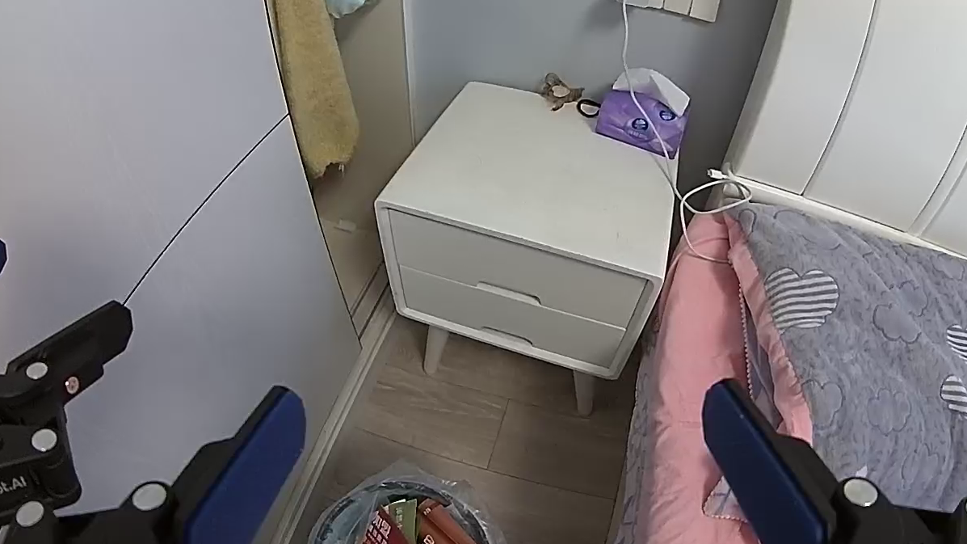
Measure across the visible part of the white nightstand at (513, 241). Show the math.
Real span ~ 38.8 cm
Edge pixels: (375, 204), (662, 281)
Apparent span = sqrt((662 - 375)**2 + (281 - 204)**2) = 297 px
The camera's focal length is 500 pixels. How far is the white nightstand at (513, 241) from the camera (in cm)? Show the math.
Depth = focal length * real span / apparent span = 500 * 38.8 / 297 = 65.3 cm
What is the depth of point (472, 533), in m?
0.569
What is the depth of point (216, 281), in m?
0.496
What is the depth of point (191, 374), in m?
0.473
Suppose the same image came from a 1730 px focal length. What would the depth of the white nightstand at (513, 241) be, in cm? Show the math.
Depth = focal length * real span / apparent span = 1730 * 38.8 / 297 = 226.0 cm
